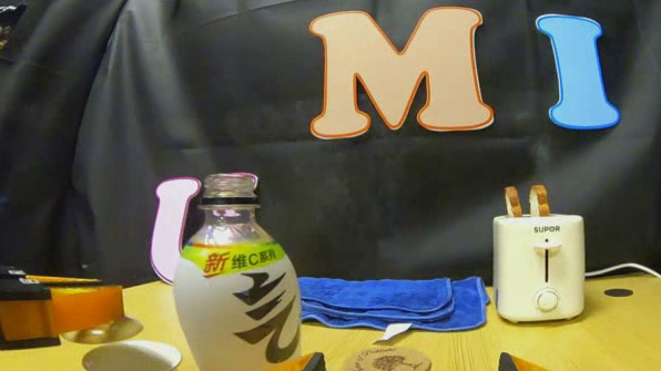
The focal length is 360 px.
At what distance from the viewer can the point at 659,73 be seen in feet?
1.649

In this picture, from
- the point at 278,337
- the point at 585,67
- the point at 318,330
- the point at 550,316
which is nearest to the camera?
the point at 278,337

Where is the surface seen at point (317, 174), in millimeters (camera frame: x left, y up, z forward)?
(28, 27, 766)

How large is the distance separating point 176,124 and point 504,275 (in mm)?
841

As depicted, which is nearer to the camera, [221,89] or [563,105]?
[563,105]

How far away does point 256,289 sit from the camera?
14.5 cm

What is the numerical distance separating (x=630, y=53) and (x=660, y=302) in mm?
630

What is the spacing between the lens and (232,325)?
5.49 inches

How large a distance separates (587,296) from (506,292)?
0.213 meters

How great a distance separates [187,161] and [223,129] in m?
0.131

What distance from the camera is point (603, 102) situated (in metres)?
0.565

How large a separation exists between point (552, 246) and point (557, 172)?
308 millimetres

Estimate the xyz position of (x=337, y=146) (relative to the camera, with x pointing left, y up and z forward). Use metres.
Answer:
(-0.014, 0.093, 0.754)

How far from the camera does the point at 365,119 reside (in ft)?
2.394

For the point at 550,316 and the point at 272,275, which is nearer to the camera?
the point at 272,275

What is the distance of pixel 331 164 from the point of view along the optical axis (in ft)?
2.487

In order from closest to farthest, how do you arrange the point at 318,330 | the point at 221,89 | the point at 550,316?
the point at 550,316
the point at 318,330
the point at 221,89

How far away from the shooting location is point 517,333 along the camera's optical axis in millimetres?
382

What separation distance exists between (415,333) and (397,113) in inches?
19.10

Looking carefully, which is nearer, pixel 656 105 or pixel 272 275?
pixel 272 275

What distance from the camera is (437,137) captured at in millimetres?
686

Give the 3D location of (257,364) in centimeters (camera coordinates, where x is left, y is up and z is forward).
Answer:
(3.8, -9.0, 14.1)

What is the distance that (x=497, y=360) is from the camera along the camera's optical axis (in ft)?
1.028
